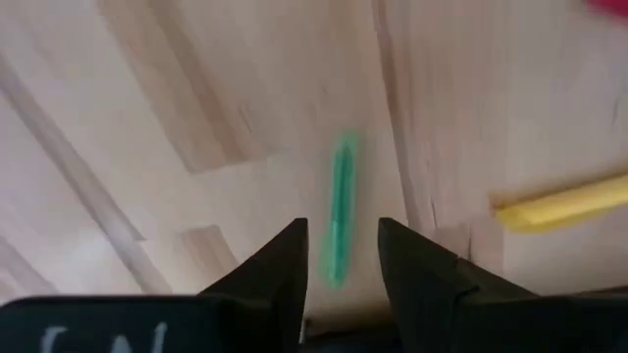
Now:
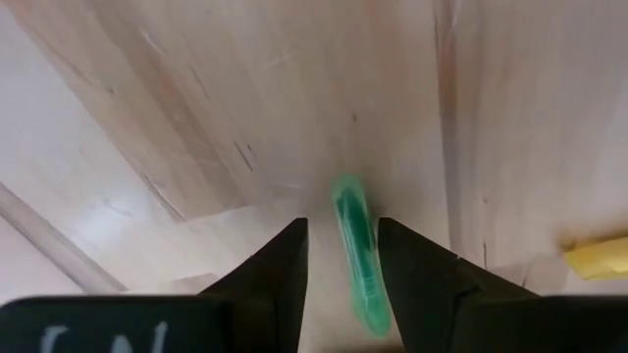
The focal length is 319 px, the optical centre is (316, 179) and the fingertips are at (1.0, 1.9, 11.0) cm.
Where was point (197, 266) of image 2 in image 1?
[204, 216]
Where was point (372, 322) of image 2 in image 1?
[329, 274]
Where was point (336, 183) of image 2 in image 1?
[314, 144]
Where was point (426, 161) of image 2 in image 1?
[379, 128]
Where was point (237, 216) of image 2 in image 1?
[239, 170]
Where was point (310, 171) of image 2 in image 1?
[295, 133]
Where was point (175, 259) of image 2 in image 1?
[186, 209]
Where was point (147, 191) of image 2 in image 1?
[170, 147]
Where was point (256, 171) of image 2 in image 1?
[254, 133]
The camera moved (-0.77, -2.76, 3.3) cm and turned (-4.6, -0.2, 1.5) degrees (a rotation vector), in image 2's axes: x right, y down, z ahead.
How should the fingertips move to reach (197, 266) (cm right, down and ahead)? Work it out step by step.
In image 1: (204, 216)
Lens distortion: small
Without the rotation = (204, 216) rotated by (4.6, 0.2, -1.5) degrees = (207, 193)
Parallax in y = 193 - 266 = -73 px
Pixels from centre = 193 - 179 = 14 px
Depth = (focal length × move down - pixels from centre × move ahead) / parallax = (319 × (-2.76) - 14 × 3.3) / (-73) = (-880.44 - 46.2) / (-73) = -926.64 / (-73) = 12.7 cm
Right of the camera = (x - centre x) × depth / focal length = (197 - 316) × 12.7 / 319 = -4.7 cm
Down from the camera = (y - centre y) × depth / focal length = (266 - 179) × 12.7 / 319 = 3.5 cm
Offset = (right, down, depth) - fingertips = (-4.7, 3.5, 12.7) - (1.0, 1.9, 11.0) = (-5.7, 1.6, 1.7) cm
Between the fingers? no
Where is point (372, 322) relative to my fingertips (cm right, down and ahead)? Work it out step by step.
In image 1: (329, 274)
Lens distortion: small
Without the rotation = (329, 274) rotated by (4.6, 0.2, -1.5) degrees = (332, 246)
Parallax in y = 246 - 322 = -76 px
Pixels from centre = 246 - 179 = 67 px
Depth = (focal length × move down - pixels from centre × move ahead) / parallax = (319 × (-2.76) - 67 × 3.3) / (-76) = (-880.44 - 221.1) / (-76) = -1101.54 / (-76) = 14.5 cm
Right of the camera = (x - centre x) × depth / focal length = (372 - 316) × 14.5 / 319 = 2.5 cm
Down from the camera = (y - centre y) × depth / focal length = (322 - 179) × 14.5 / 319 = 6.5 cm
Offset = (right, down, depth) - fingertips = (2.5, 6.5, 14.5) - (1.0, 1.9, 11.0) = (1.5, 4.6, 3.5) cm
Between the fingers? no
